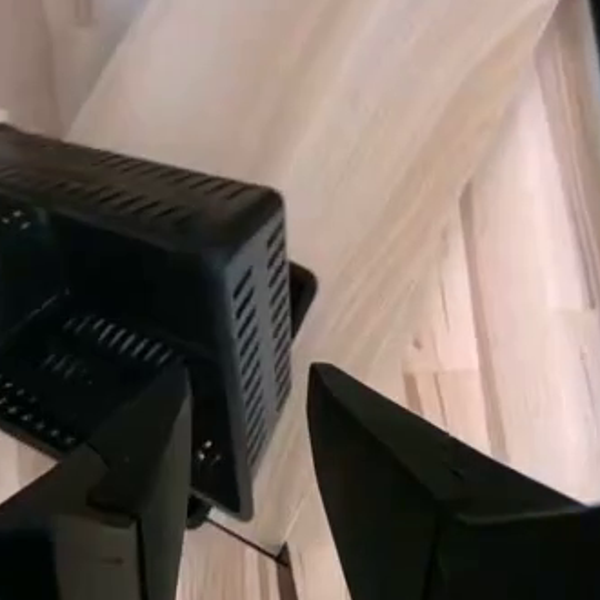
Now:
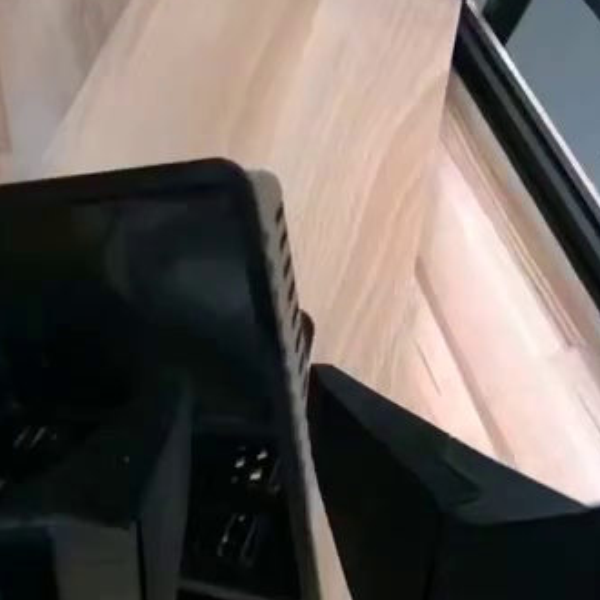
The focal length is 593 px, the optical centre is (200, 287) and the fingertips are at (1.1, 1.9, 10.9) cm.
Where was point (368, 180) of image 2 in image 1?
[433, 115]
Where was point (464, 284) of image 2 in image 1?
[506, 226]
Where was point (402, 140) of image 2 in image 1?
[485, 72]
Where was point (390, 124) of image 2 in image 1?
[475, 52]
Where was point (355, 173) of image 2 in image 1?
[421, 108]
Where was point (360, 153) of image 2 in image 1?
[433, 85]
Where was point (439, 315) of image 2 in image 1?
[470, 251]
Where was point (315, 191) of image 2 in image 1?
[372, 123]
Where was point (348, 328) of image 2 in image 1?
[367, 267]
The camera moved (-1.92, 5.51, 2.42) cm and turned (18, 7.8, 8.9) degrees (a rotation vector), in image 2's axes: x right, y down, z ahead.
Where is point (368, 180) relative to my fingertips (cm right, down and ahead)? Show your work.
Same point in image 1: (433, 115)
Lens distortion: small
With the camera's turn undone = (433, 115) rotated by (-18, -7.8, -8.9) degrees = (323, 283)
Parallax in y = 283 - 180 = 103 px
Pixels from centre = 283 - 287 = -4 px
Depth = (focal length * move down - pixels from centre * move ahead) / parallax = (593 * 5.51 - (-4) * 2.42) / 103 = (3267.43 - (-9.68)) / 103 = 3277.11 / 103 = 31.8 cm
Right of the camera = (x - centre x) * depth / focal length = (368 - 200) * 31.8 / 593 = 9.0 cm
Down from the camera = (y - centre y) * depth / focal length = (180 - 287) * 31.8 / 593 = -5.7 cm
From the fingertips = (right, down, depth) - fingertips = (9.0, -5.7, 31.8) - (1.1, 1.9, 10.9) = (7.9, -7.6, 20.9) cm
Would closing now pinch that exact spot? no
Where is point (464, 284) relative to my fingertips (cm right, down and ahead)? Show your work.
Same point in image 1: (506, 226)
Lens distortion: small
With the camera's turn undone = (506, 226) rotated by (-18, -7.8, -8.9) degrees = (413, 373)
Parallax in y = 373 - 284 = 89 px
Pixels from centre = 373 - 287 = 86 px
Depth = (focal length * move down - pixels from centre * move ahead) / parallax = (593 * 5.51 - 86 * 2.42) / 89 = (3267.43 - 208.12) / 89 = 3059.31 / 89 = 34.4 cm
Right of the camera = (x - centre x) * depth / focal length = (464 - 200) * 34.4 / 593 = 15.3 cm
Down from the camera = (y - centre y) * depth / focal length = (284 - 287) * 34.4 / 593 = -0.2 cm
From the fingertips = (right, down, depth) - fingertips = (15.3, -0.2, 34.4) - (1.1, 1.9, 10.9) = (14.2, -2.1, 23.5) cm
Would closing now pinch that exact spot? no
